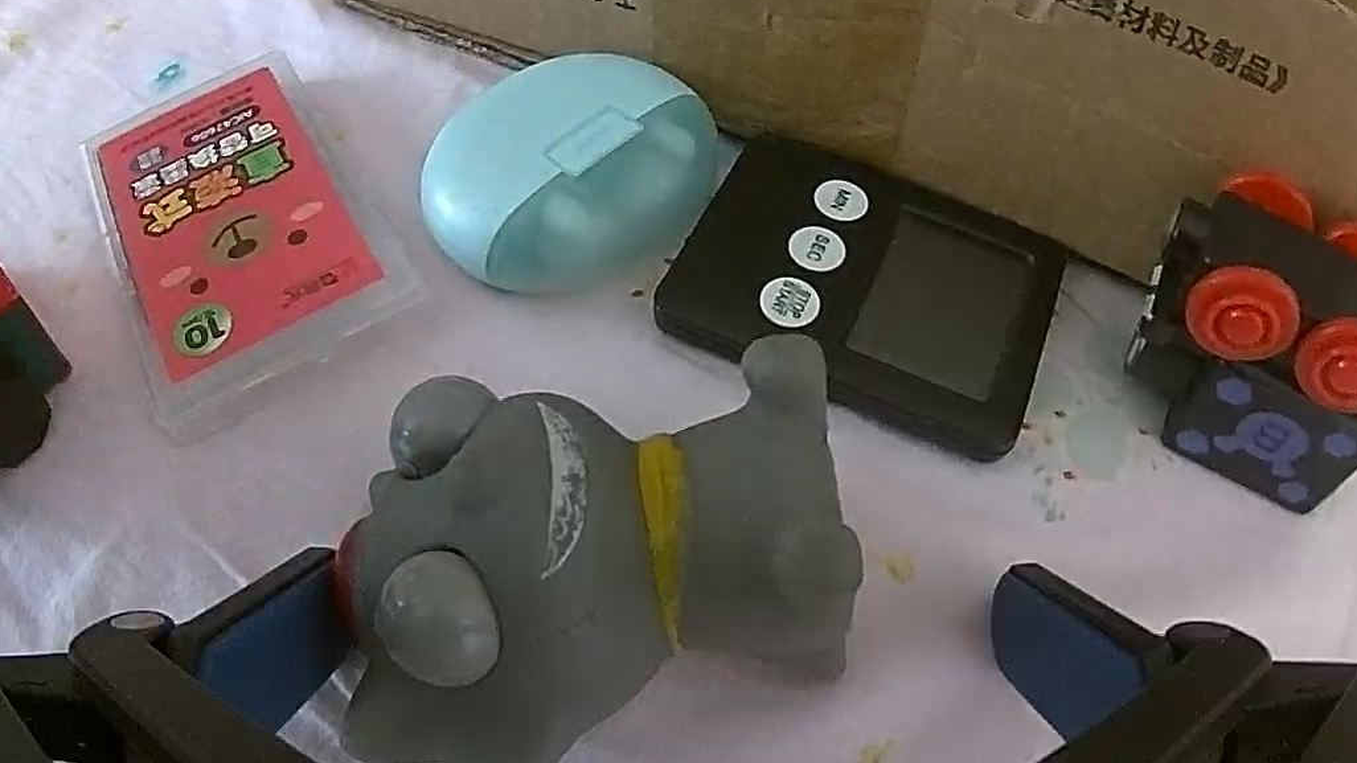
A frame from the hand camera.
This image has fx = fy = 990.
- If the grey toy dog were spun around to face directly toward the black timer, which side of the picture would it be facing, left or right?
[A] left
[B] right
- B
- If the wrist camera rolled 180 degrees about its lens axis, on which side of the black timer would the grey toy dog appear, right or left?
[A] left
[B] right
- B
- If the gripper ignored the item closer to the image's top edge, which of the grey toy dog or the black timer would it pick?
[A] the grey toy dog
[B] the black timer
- A
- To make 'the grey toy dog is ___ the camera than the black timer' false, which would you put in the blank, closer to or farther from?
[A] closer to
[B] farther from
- B
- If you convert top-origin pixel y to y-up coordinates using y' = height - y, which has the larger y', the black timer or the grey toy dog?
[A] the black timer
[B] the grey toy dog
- A
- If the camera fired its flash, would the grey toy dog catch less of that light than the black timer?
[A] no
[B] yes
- A
